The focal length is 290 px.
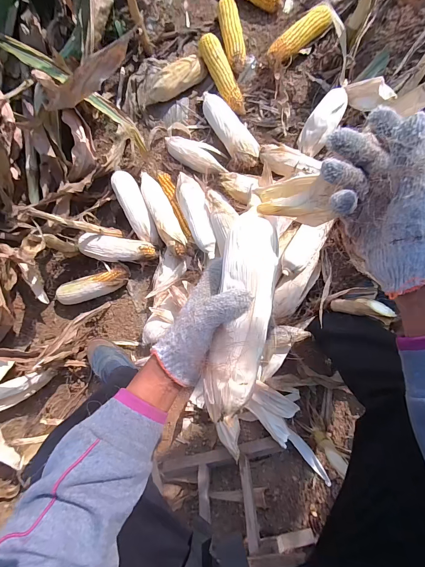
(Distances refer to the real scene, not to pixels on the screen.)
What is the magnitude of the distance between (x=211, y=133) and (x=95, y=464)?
78.2 centimetres

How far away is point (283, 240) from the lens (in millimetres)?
694

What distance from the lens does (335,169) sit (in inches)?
9.44

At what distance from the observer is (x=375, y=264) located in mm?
252

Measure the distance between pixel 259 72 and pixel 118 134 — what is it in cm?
42.5

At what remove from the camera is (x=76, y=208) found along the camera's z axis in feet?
2.68

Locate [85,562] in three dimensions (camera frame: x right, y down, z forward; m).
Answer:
(-0.104, 0.230, 0.236)

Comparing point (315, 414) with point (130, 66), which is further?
point (130, 66)

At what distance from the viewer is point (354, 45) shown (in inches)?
28.07

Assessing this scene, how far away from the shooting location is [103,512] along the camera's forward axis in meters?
0.25

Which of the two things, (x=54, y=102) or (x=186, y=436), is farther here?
(x=186, y=436)

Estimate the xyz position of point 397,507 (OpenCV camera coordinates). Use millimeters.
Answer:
(225, 271, 347)

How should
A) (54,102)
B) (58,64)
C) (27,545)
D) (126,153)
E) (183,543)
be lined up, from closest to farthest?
(27,545) < (183,543) < (54,102) < (58,64) < (126,153)

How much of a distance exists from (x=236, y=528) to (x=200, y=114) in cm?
106.3

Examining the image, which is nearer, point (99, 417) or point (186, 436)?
point (99, 417)

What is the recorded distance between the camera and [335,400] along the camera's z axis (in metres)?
0.69

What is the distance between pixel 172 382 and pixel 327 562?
12.88 inches

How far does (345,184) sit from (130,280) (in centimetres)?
61.9

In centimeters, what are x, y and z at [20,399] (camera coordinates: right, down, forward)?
(-48.2, 29.1, 72.0)

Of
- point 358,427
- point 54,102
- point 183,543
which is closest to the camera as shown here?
point 183,543

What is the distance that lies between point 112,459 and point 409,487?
34.9cm

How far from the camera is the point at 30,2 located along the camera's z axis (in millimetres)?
729

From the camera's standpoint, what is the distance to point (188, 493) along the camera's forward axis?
711 millimetres
